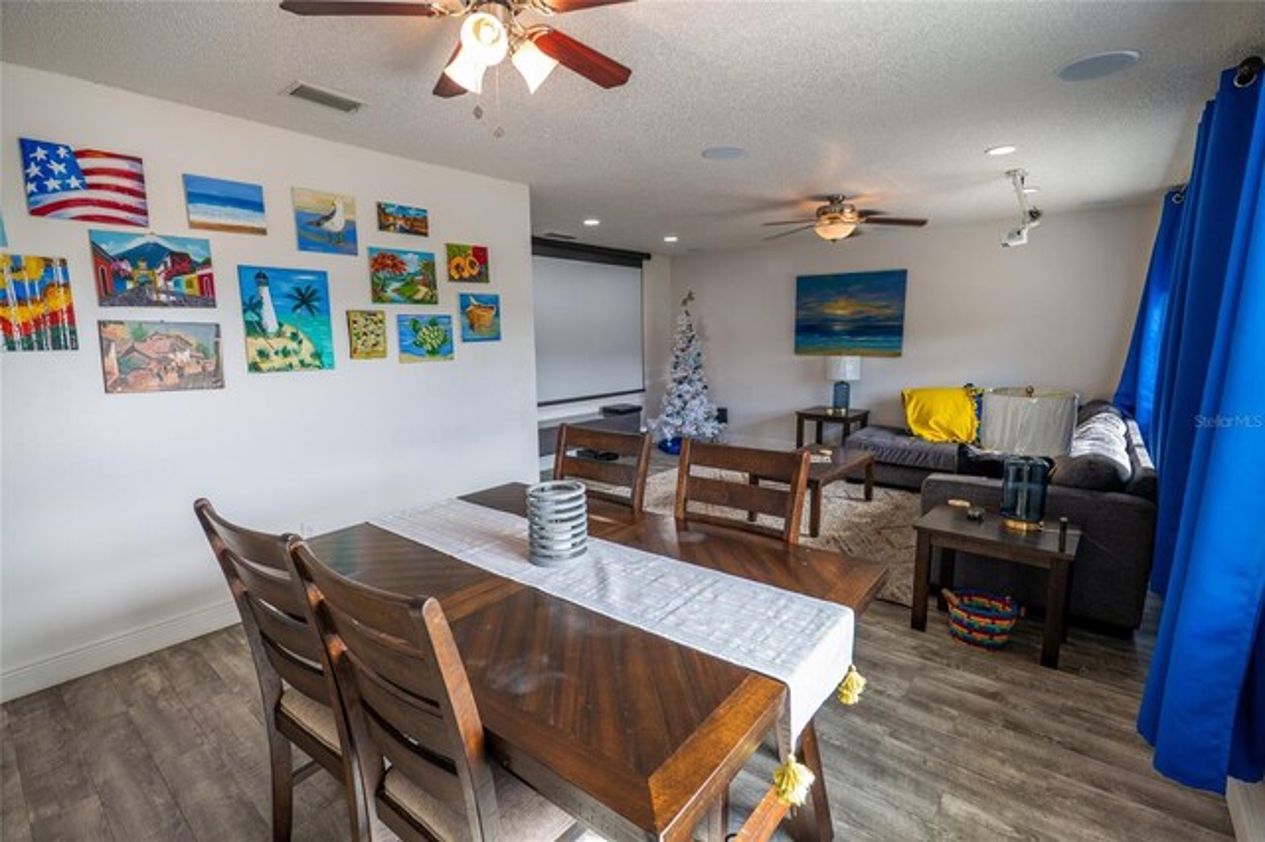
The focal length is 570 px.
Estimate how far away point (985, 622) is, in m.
2.576
